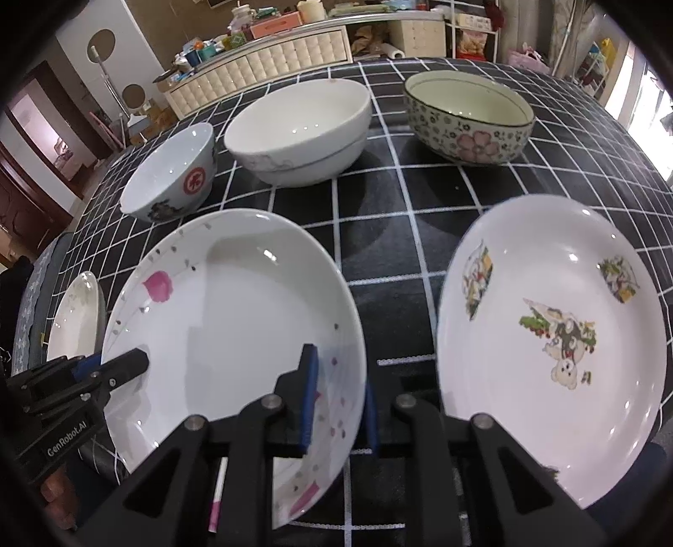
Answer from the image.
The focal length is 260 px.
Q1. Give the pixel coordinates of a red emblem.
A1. column 195, row 181

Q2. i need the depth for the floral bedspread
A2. not in frame

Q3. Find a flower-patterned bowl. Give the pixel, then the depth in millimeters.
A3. column 467, row 120, 116 millimetres

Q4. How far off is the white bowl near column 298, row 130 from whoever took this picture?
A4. 194 millimetres

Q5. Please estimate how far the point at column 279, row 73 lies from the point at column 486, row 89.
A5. 1463 millimetres

